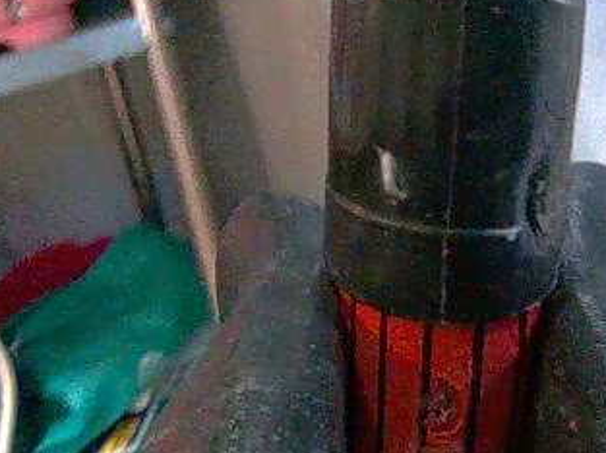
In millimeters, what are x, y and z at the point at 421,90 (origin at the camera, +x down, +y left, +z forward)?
(-11, -9, 62)

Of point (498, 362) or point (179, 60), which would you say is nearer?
point (498, 362)

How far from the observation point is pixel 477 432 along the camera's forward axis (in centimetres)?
7.5

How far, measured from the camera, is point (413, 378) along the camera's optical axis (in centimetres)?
7.2

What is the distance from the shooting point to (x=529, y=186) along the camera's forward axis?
0.064 m

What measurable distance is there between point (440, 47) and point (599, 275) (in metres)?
0.028

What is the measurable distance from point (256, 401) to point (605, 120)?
34.3 centimetres

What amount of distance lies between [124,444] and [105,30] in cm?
33.9

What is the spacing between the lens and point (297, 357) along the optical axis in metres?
0.067

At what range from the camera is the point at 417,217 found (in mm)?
64

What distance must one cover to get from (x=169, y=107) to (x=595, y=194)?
1.547 ft

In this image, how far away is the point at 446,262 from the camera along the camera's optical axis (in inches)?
2.56

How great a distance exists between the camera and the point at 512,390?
0.241 ft

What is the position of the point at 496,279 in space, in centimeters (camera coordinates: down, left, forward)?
(0.5, -1.6, 6.6)

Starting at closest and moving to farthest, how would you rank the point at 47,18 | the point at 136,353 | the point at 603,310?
the point at 603,310
the point at 47,18
the point at 136,353

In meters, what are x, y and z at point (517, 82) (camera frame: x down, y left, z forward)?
(-0.011, -0.017, 0.061)

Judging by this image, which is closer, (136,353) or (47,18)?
(47,18)

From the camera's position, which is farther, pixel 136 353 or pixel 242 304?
pixel 136 353

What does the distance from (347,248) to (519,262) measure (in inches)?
0.59

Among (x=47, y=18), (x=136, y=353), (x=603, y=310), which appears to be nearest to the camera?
(x=603, y=310)

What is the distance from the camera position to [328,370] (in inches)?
2.65

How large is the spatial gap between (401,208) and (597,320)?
0.066ft

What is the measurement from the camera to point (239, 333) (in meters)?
0.070
